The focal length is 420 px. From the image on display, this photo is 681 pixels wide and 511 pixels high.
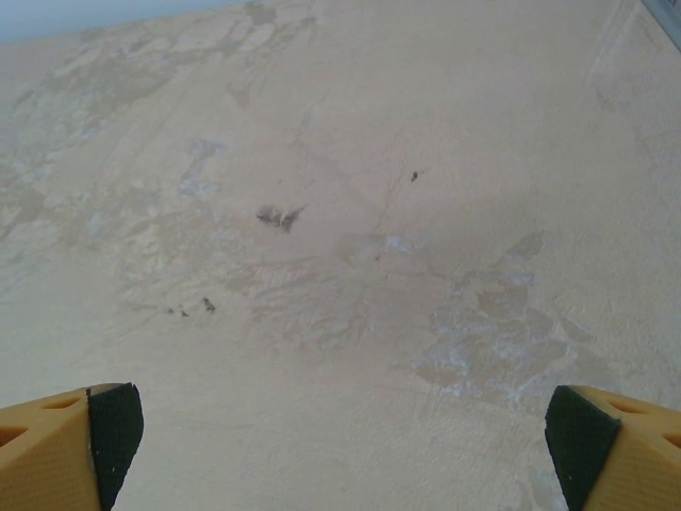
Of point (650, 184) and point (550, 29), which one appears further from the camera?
point (550, 29)

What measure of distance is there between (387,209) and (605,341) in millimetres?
148

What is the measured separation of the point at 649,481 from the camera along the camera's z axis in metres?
0.06

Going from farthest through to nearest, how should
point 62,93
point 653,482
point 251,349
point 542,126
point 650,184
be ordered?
1. point 62,93
2. point 542,126
3. point 650,184
4. point 251,349
5. point 653,482

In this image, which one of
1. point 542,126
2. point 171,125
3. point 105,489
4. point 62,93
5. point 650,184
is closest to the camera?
point 105,489

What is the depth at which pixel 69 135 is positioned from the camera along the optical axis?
357mm

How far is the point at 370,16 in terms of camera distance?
387 mm

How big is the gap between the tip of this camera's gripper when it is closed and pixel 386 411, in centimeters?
14.0

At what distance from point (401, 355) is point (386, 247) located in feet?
0.23

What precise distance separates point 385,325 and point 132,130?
0.884 ft

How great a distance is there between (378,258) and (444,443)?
0.367ft

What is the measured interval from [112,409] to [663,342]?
0.854 ft

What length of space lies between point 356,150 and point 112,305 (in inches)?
7.84

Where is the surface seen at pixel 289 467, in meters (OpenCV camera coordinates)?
(-0.025, 0.111, 0.215)

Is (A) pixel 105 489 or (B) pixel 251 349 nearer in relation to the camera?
(A) pixel 105 489

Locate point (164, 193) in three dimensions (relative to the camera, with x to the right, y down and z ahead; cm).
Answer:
(-13.0, -4.5, 31.3)

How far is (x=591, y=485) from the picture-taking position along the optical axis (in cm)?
7.9

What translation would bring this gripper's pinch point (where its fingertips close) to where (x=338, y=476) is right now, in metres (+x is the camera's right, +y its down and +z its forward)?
(0.000, 0.079, 0.117)

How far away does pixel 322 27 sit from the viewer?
0.39m

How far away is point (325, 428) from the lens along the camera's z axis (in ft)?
0.73

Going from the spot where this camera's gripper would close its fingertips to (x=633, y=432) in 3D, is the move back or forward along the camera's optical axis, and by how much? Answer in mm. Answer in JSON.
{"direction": "back", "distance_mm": 25}

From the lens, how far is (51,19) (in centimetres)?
48.1

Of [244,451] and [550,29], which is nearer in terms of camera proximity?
[244,451]

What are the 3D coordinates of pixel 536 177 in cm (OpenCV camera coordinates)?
(13.4, -5.1, 28.1)

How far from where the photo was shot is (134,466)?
0.22 meters

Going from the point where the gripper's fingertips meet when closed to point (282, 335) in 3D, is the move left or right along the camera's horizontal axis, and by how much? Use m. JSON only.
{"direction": "left", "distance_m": 0.034}

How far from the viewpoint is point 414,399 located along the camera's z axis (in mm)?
223
